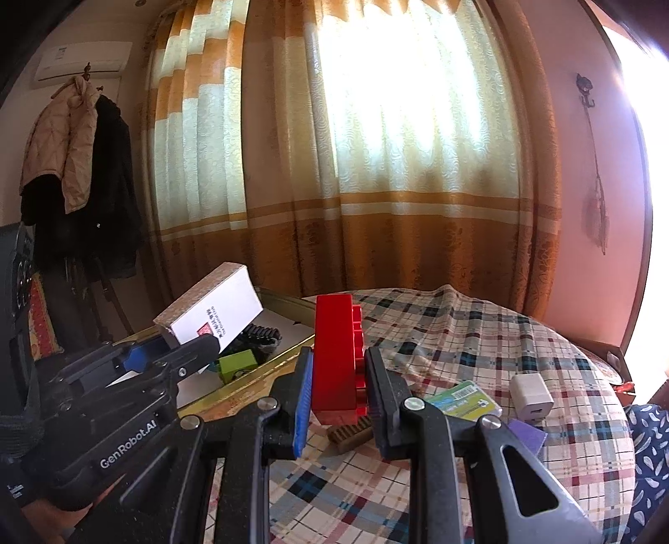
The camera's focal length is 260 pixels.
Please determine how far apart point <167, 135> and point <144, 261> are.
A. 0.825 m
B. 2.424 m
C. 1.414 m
A
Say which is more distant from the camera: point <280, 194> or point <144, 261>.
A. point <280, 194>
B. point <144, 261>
B
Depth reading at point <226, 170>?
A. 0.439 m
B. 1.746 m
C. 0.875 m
C
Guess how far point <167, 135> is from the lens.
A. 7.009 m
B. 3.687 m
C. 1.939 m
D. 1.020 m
D
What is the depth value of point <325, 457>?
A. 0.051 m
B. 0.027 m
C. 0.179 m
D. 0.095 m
C
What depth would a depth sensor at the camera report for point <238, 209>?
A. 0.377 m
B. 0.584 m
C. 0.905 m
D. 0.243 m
C
